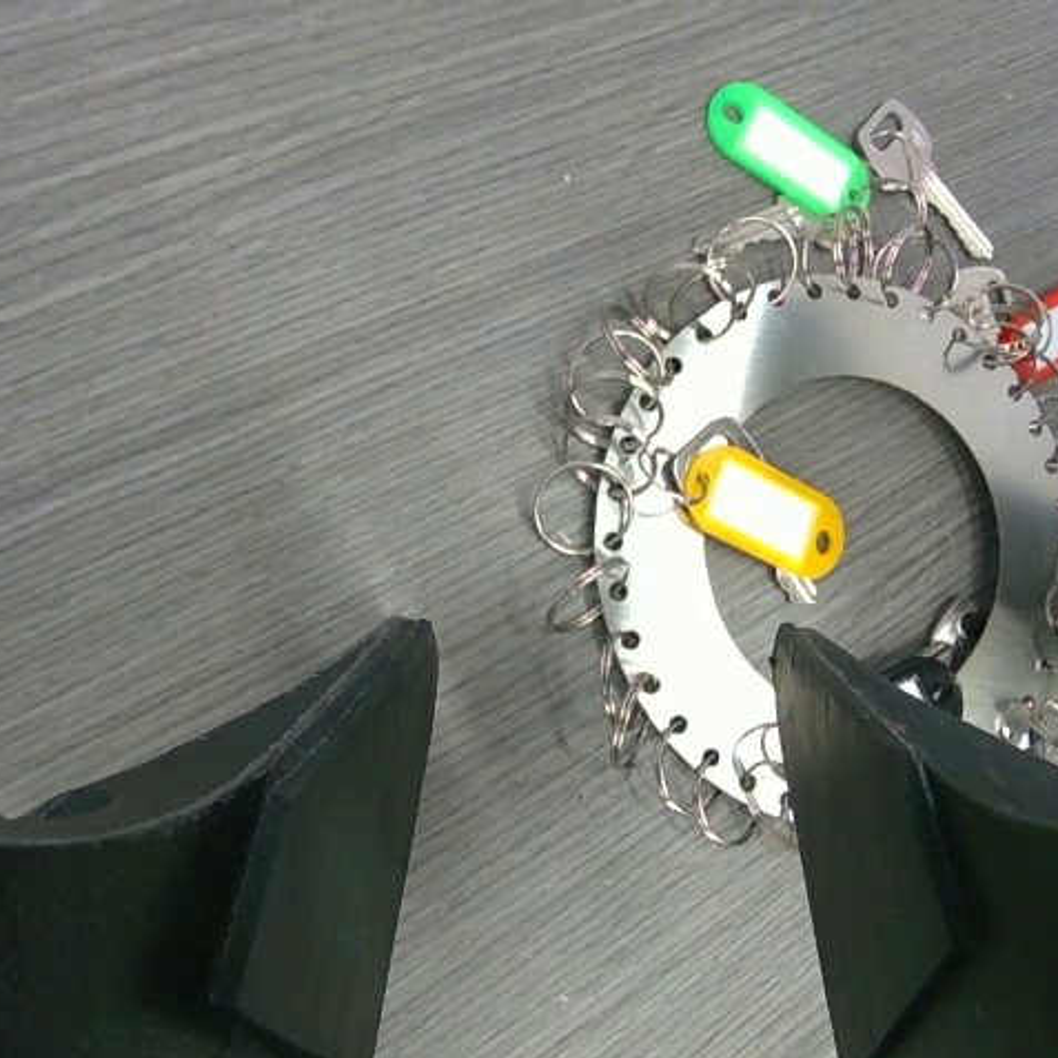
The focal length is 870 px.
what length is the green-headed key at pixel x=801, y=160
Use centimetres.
5
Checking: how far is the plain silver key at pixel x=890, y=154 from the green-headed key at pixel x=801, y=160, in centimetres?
3
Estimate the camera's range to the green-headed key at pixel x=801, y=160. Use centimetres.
22
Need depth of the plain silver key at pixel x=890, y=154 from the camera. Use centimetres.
24
